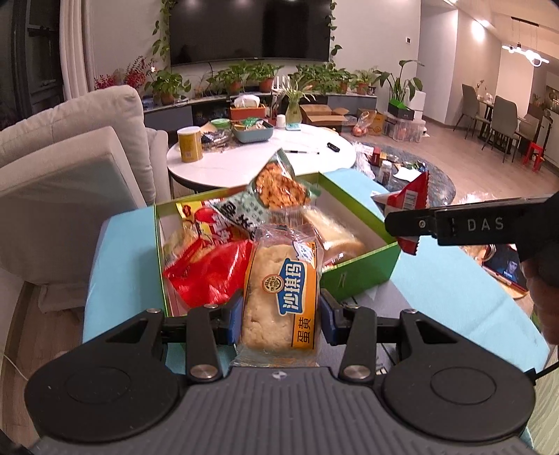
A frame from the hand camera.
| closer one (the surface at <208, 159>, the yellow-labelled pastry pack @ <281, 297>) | yellow-labelled pastry pack @ <281, 297> |
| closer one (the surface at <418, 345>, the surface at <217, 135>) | surface at <418, 345> |
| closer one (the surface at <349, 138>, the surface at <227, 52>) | surface at <227, 52> |
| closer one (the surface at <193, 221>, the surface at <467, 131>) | surface at <193, 221> |
